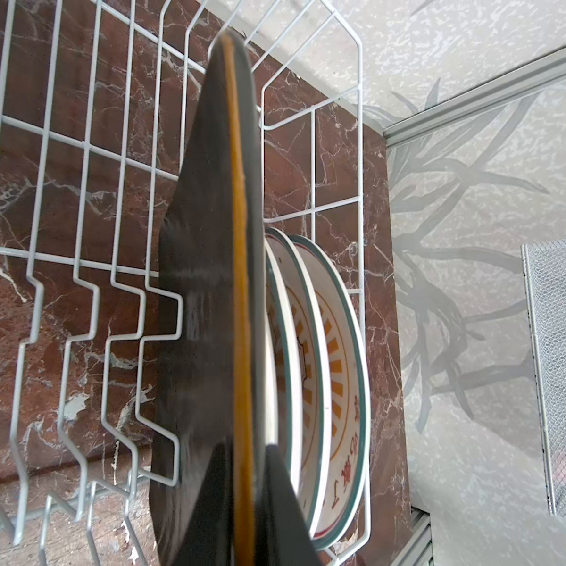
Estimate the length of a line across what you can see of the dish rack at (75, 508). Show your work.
Real size ≈ 30.7 cm
Edges: (3, 36), (3, 532)
Apparent size = 532 − 36 = 496 px
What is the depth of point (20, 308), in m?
0.215
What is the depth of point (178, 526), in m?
0.157
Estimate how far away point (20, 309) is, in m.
0.215
